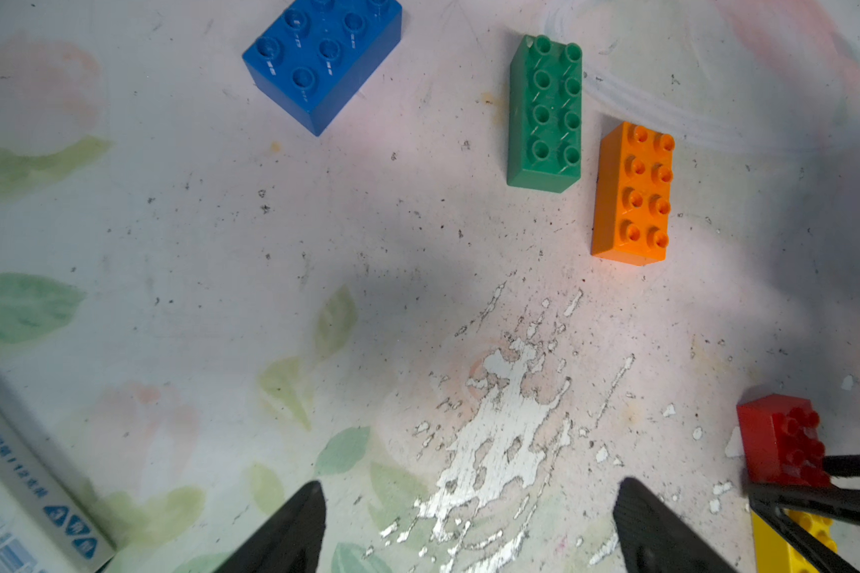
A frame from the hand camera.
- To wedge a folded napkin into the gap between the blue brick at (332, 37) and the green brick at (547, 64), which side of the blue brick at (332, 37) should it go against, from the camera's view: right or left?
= right
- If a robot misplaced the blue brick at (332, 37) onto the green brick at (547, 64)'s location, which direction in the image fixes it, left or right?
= left
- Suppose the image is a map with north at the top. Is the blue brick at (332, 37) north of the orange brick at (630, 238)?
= yes
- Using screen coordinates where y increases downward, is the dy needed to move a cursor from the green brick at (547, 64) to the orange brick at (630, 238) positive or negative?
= positive
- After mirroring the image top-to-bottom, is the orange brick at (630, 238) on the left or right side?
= right
